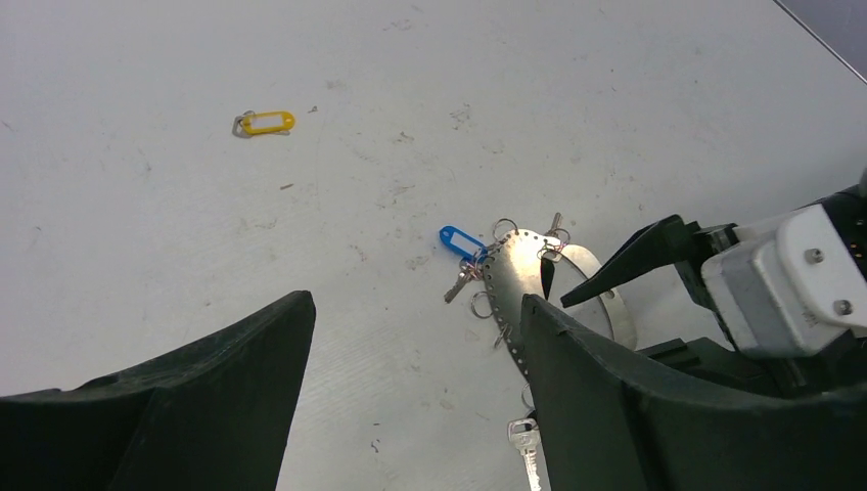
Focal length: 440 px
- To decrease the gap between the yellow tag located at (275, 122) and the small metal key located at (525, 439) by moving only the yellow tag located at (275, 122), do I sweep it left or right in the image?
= right
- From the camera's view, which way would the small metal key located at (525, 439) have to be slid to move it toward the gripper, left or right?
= left
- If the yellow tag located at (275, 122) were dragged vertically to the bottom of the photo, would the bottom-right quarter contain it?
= no
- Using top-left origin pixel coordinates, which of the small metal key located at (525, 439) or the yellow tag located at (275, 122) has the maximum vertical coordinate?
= the small metal key
